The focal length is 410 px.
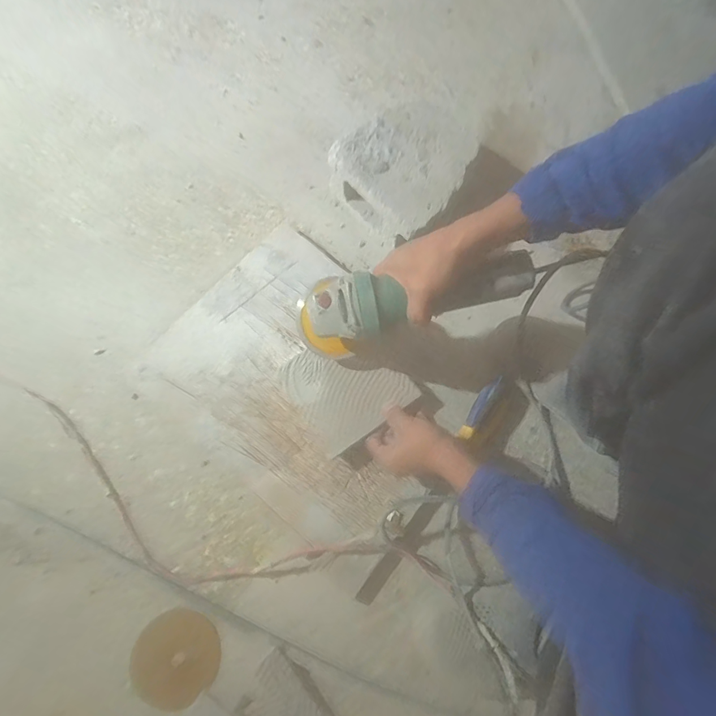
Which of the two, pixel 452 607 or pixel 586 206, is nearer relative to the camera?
pixel 586 206

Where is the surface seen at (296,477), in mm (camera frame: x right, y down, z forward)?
(-82, 158, 545)

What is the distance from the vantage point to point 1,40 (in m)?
0.783

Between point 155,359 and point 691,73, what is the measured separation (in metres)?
1.286

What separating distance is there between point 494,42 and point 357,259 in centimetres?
56.7

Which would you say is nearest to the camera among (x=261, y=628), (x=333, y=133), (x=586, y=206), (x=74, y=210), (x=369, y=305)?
(x=586, y=206)

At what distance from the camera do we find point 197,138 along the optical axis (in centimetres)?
72.0

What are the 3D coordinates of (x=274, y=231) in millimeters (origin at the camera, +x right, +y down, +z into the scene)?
(-130, -199, 646)

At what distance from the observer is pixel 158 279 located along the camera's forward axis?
64.4cm

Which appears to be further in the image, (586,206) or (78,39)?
(78,39)

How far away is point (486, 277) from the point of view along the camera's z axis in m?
0.450

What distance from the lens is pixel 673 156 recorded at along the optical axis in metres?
0.306

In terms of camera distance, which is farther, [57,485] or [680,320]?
[57,485]

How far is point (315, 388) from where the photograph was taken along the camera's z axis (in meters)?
0.563

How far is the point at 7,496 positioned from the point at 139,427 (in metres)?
0.177

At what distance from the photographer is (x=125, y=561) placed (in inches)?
20.77

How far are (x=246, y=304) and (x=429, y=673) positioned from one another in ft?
1.753

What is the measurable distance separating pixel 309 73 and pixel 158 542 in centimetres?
83.3

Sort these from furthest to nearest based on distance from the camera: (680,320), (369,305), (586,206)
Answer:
1. (369,305)
2. (586,206)
3. (680,320)

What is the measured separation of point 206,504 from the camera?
0.555 metres

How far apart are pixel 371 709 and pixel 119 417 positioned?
0.490 m

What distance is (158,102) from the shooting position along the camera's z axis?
2.434 ft

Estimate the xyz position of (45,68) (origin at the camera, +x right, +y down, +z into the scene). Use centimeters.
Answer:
(-57.9, -53.6, 76.5)
